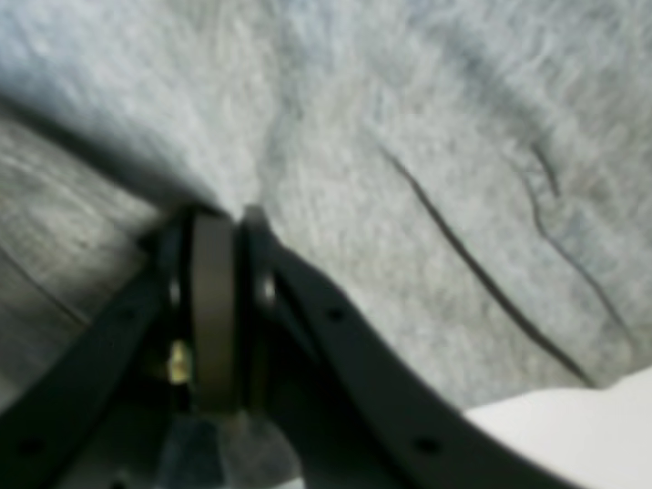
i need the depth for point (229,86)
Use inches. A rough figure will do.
~4 in
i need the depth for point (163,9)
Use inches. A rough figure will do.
~4 in
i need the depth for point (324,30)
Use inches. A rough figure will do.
~5 in
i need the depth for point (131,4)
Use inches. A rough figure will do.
~4 in
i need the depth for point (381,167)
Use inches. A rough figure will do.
~5 in
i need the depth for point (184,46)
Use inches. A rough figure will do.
~4 in
